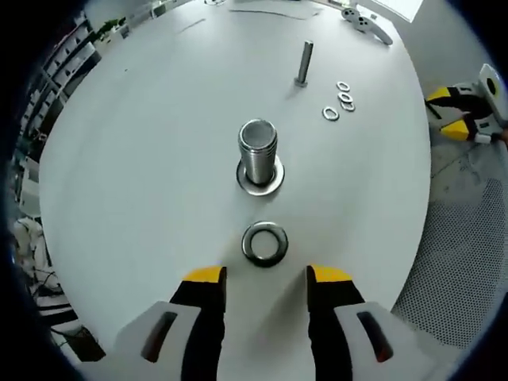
Prompt: Am I right that the washer near (268, 226) is wider than 4.7 cm?
Response: no

